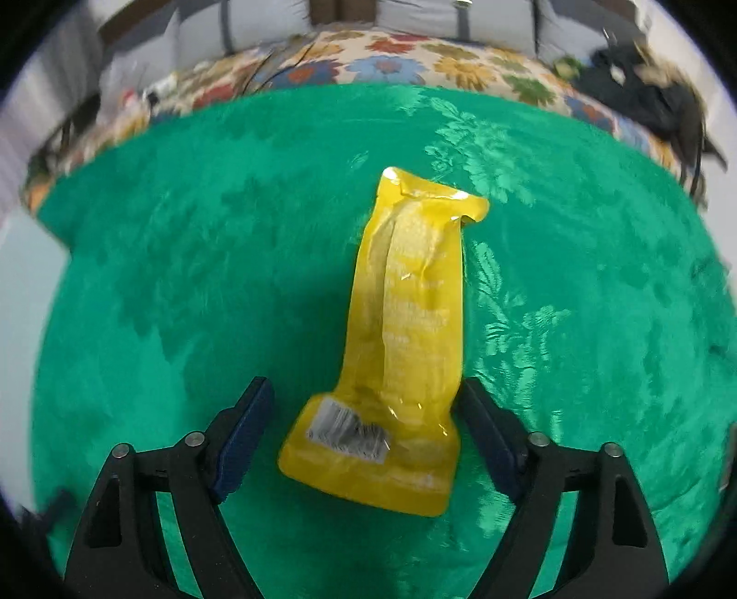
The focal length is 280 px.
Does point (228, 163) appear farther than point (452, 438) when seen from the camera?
Yes

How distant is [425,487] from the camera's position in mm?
85

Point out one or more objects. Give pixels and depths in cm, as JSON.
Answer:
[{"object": "long yellow snack packet", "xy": [410, 299], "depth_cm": 11.3}]

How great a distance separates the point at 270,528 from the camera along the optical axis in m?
0.092

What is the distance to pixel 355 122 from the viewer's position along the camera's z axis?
0.202 metres

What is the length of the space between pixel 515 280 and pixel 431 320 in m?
0.060

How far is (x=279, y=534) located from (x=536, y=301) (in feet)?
0.547

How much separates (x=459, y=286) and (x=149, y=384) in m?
0.168

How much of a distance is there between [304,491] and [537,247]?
0.174 m

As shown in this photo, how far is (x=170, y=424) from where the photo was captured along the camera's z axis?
0.112 meters

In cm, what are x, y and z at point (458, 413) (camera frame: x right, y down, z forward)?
(3.9, 4.5, 10.7)

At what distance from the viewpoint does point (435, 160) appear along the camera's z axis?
0.176 meters

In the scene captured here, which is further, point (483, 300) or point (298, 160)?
point (298, 160)

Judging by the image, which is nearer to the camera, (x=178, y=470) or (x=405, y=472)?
(x=178, y=470)

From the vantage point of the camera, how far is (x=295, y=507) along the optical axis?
9.6 centimetres

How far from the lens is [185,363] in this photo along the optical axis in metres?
0.125

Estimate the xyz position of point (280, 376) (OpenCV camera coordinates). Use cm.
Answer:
(-3.8, 3.2, 12.2)

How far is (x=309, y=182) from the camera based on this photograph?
0.564ft
